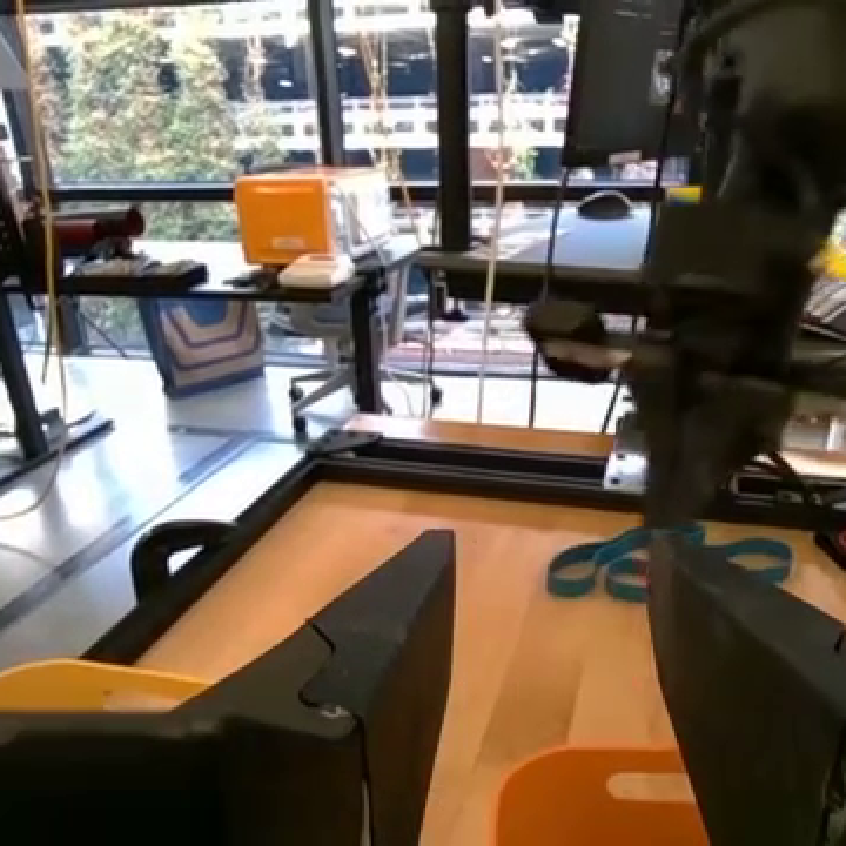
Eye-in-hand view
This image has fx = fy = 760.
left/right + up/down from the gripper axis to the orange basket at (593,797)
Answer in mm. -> 35 right / 210 down
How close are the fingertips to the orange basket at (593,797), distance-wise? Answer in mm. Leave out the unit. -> 267
